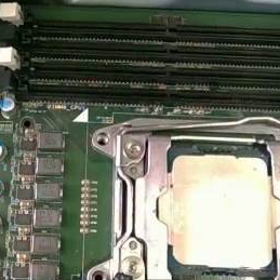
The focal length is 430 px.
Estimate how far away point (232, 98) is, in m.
0.186
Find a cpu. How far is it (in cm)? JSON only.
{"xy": [217, 210], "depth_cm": 16.9}
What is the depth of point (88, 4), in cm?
20.1
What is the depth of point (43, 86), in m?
0.185
